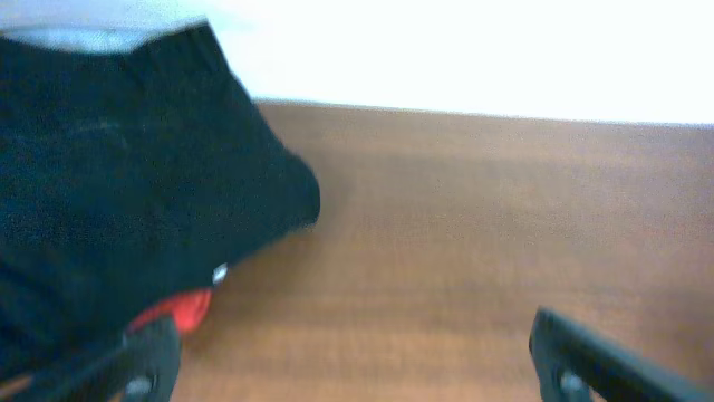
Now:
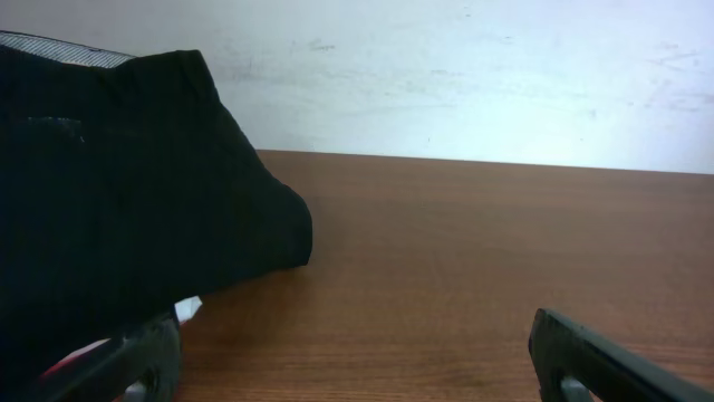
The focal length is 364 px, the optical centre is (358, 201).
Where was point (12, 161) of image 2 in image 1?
[77, 172]
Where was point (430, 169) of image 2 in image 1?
[432, 119]
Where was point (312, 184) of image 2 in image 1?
[319, 138]
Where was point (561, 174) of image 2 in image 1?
[560, 125]
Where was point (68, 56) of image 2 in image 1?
[89, 42]
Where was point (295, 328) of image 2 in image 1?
[307, 280]
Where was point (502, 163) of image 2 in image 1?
[504, 112]
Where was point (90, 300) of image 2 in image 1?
[155, 282]
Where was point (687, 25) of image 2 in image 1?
out of view
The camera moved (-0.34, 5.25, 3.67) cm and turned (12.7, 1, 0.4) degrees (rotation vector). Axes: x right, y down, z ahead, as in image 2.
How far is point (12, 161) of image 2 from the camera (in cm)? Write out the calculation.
In image 1: (77, 172)
Lens distortion: small
With the camera's turn undone = (77, 172) rotated by (-12.7, -1, -0.4) degrees = (65, 255)
Shift in y = 255 − 161 = 94 px
Pixels from centre = 255 − 201 = 54 px
Depth = (focal length × move down − pixels from centre × move ahead) / shift = (364 × 5.25 − 54 × 3.67) / 94 = (1911 − 198.18) / 94 = 1712.82 / 94 = 18.2 cm
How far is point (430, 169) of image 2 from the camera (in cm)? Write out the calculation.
In image 1: (432, 119)
Lens distortion: small
With the camera's turn undone = (432, 119) rotated by (-12.7, -1, -0.4) degrees = (423, 201)
Shift in y = 201 − 169 = 32 px
Pixels from centre = 201 − 201 = 0 px
Depth = (focal length × move down − pixels from centre × move ahead) / shift = (364 × 5.25 − 0 × 3.67) / 32 = (1911 − 0) / 32 = 1911 / 32 = 59.7 cm
